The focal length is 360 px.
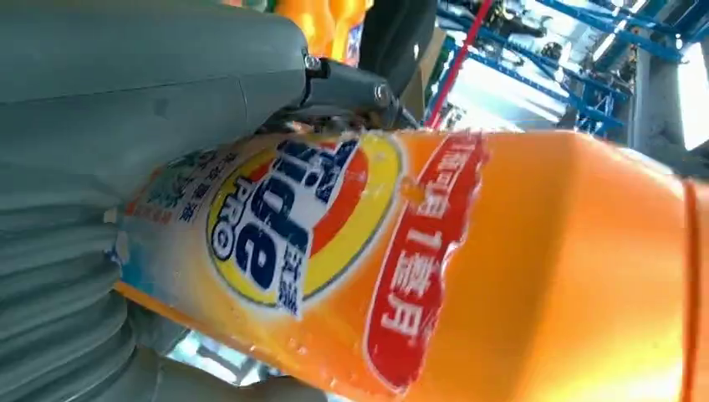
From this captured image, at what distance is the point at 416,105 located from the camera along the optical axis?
2.899 ft

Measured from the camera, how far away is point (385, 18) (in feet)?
2.15

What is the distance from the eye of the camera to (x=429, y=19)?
29.20 inches

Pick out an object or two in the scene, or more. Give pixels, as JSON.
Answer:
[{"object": "label", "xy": [293, 221]}]

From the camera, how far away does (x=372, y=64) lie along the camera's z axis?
0.68 m

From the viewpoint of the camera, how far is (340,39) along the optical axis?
48.5cm
